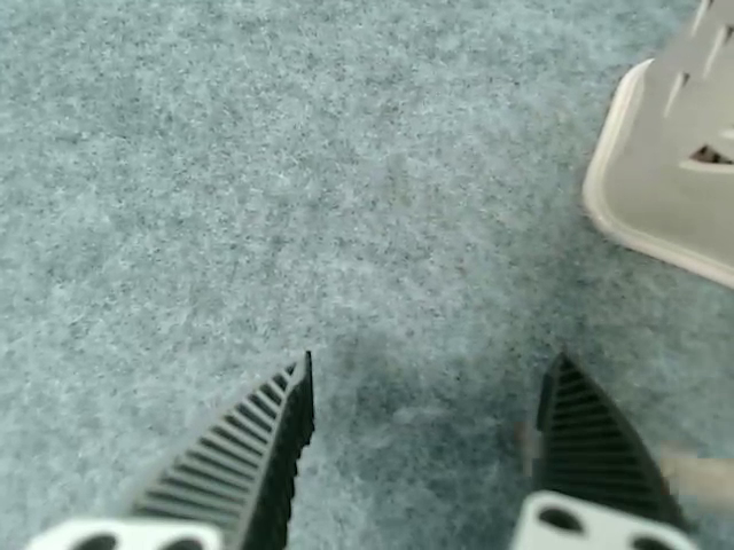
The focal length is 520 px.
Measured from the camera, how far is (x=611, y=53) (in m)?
0.156

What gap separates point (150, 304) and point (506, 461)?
0.320 ft

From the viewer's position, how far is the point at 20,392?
12.9 centimetres

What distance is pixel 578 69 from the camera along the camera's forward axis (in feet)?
0.507

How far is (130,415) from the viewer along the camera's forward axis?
0.128 metres

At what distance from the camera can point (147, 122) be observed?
0.488 feet

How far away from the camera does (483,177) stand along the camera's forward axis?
0.146 m

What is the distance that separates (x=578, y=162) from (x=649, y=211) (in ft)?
0.080

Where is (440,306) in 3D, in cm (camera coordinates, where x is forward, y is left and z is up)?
(13.7, -2.2, -0.9)

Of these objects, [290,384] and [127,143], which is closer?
[290,384]

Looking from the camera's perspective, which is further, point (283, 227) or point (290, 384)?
point (283, 227)

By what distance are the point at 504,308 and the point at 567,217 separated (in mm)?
32

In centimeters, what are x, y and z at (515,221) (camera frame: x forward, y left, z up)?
(14.3, -4.3, 1.3)

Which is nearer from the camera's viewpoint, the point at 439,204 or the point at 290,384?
the point at 290,384

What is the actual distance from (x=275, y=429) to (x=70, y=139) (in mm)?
106

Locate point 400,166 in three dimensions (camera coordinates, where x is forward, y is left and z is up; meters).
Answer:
(0.146, -0.012, 0.029)

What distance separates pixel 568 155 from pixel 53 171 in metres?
0.143

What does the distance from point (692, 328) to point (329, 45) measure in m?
0.127

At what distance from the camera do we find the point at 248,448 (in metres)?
0.092

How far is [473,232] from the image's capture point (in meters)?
0.142

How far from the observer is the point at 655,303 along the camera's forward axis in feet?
0.455
